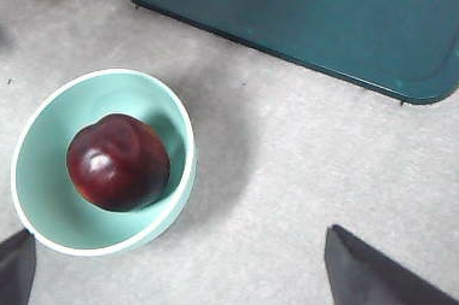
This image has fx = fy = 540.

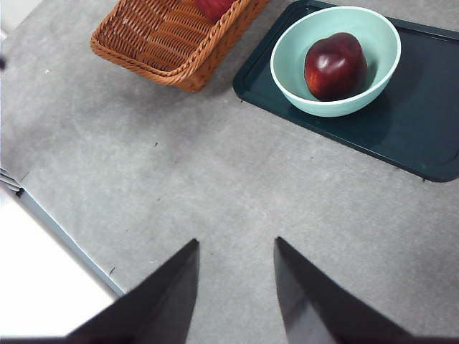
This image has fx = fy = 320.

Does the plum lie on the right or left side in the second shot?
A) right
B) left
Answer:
A
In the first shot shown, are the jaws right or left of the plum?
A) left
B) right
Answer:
B
